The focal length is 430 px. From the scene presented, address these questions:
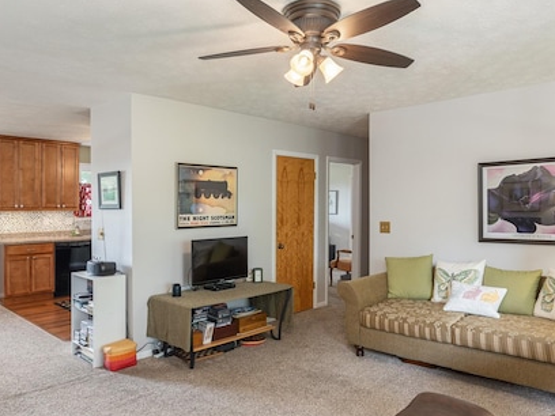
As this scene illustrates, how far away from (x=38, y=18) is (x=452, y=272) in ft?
12.3

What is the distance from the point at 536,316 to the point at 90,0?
12.6 ft

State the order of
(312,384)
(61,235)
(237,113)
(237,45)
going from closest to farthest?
(237,45)
(312,384)
(237,113)
(61,235)

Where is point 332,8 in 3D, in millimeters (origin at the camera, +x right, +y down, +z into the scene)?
(275, -994, 2142)

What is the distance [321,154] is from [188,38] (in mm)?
3463

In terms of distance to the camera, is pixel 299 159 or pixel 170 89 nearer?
pixel 170 89

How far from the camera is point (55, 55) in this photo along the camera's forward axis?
9.57 feet

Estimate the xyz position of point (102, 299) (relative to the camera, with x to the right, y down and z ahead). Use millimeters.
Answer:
(-1545, 812, 3779)

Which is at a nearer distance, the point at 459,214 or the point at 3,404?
the point at 3,404

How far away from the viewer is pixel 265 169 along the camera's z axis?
515 cm

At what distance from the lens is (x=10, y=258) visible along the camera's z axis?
241 inches

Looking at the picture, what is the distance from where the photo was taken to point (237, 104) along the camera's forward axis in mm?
4361

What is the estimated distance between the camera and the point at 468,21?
2.39m

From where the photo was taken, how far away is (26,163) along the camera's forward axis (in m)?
6.46

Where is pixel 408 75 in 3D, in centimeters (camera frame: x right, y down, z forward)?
(104, -105, 340)

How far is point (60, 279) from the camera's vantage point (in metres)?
6.51

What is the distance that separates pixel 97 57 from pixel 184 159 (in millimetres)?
1510

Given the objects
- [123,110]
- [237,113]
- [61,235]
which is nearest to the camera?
[123,110]

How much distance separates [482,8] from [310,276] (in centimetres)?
409

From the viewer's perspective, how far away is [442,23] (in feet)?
7.97

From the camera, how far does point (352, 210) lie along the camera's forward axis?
21.0 feet

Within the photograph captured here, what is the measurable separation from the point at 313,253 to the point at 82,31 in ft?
13.2

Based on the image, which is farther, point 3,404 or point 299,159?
point 299,159
